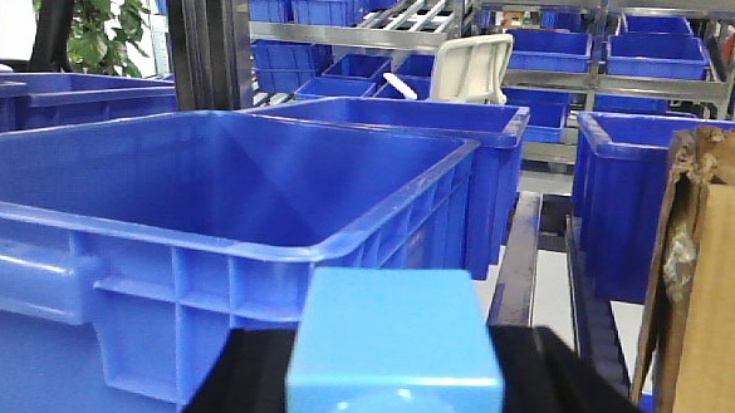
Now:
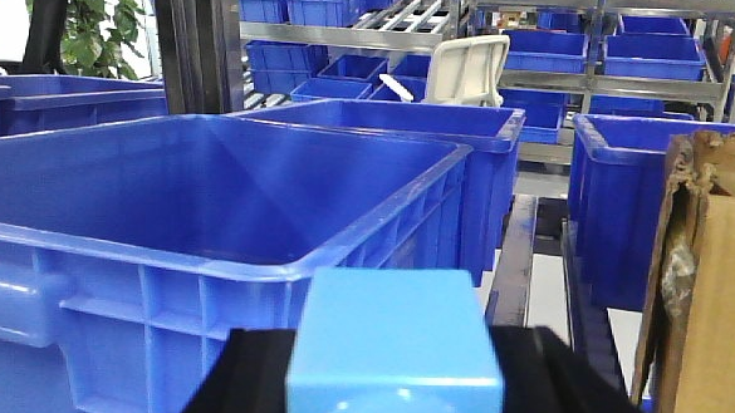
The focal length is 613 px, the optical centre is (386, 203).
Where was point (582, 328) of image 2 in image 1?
[586, 320]
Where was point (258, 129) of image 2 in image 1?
[269, 125]
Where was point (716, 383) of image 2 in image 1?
[716, 364]
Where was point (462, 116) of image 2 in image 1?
[468, 113]
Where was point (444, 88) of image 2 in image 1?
[448, 87]
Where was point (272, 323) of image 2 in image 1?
[295, 301]
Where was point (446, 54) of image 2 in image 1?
[450, 53]
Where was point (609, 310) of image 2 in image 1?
[613, 303]
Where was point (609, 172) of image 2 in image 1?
[613, 167]
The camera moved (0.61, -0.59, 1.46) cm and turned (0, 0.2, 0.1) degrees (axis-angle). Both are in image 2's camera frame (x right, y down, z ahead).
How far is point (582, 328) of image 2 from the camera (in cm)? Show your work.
In image 1: (586, 320)
Lens distortion: small
Corrected for the turn = (586, 320) rotated by (0, -0.2, -0.1) degrees = (584, 320)
Shift in y = 320 - 328 = -8 px, too small to triangulate
Depth ≈ 60.7 cm
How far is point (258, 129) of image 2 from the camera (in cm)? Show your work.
In image 1: (269, 125)
Lens distortion: small
Corrected for the turn = (269, 125) rotated by (0, -0.2, -0.1) degrees = (267, 125)
Shift in x = 267 - 258 = 9 px, too small to triangulate
Depth ≈ 66.7 cm
